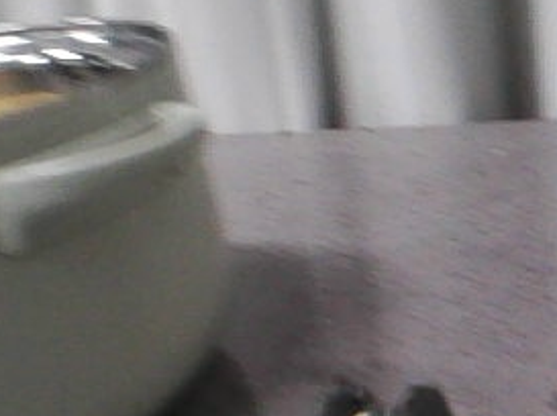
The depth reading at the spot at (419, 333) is 40.9 centimeters.
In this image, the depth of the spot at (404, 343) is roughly 40.2 centimeters.
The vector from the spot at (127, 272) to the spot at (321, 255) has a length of 19.4 centimeters.
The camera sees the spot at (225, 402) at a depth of 38.3 centimeters.
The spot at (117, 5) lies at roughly 78.1 centimeters from the camera.
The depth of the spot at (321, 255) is 50.6 centimeters.
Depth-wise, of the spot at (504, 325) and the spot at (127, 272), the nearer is the spot at (127, 272).
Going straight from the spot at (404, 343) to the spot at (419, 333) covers 1.0 centimeters.
